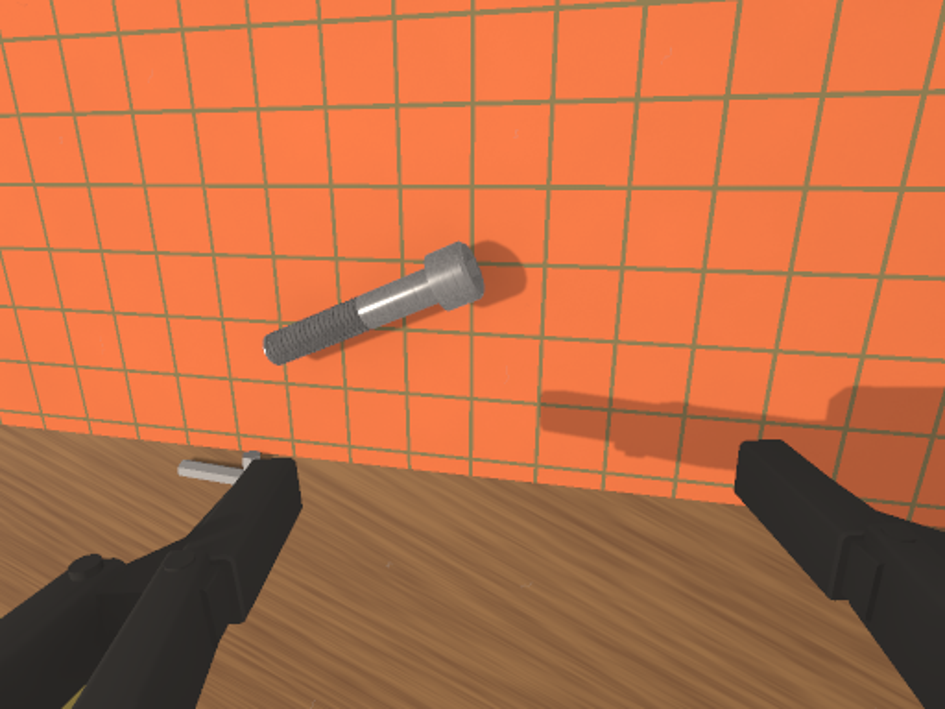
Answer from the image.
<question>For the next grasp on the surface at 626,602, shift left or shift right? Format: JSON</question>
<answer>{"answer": "right"}</answer>
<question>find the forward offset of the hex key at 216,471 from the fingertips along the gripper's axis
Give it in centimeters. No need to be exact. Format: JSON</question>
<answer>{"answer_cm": 8}</answer>
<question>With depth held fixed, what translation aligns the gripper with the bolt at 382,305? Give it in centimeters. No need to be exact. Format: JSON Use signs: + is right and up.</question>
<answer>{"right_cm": -4, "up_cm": 3}</answer>
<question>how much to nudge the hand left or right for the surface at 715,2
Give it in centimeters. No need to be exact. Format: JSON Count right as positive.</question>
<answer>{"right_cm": 5}</answer>
